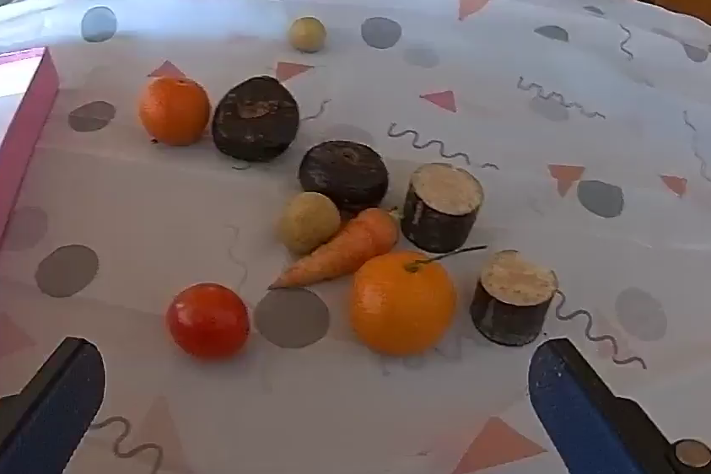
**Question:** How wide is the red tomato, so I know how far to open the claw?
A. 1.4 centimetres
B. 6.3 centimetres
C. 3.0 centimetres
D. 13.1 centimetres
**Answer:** C

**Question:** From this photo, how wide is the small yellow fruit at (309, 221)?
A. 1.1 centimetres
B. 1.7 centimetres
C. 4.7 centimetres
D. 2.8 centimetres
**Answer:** D

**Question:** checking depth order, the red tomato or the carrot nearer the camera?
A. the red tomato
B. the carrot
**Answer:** A

